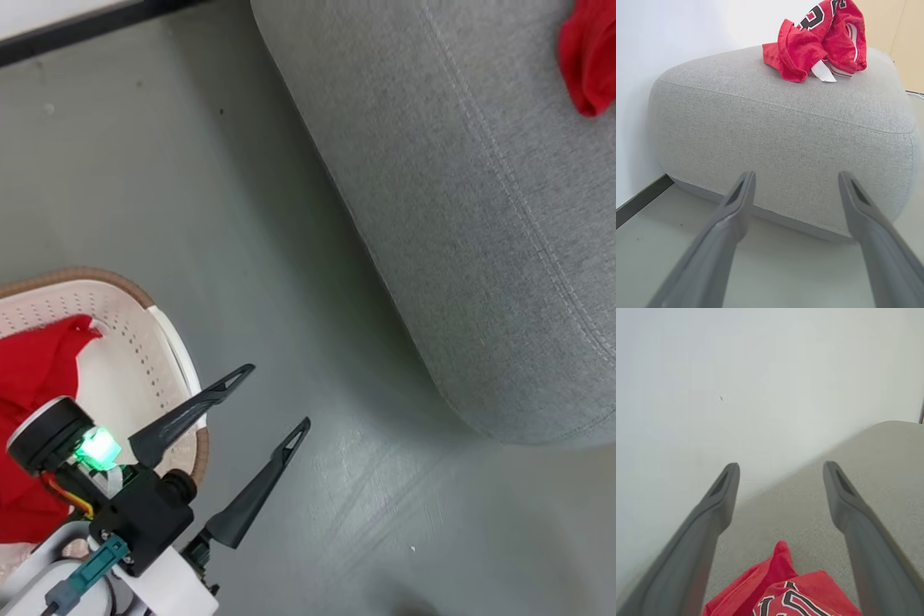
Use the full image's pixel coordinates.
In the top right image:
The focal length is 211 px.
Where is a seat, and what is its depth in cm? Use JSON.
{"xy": [784, 129], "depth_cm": 33.3}
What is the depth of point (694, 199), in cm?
57.4
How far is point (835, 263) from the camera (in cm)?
46.5
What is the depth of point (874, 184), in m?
0.322
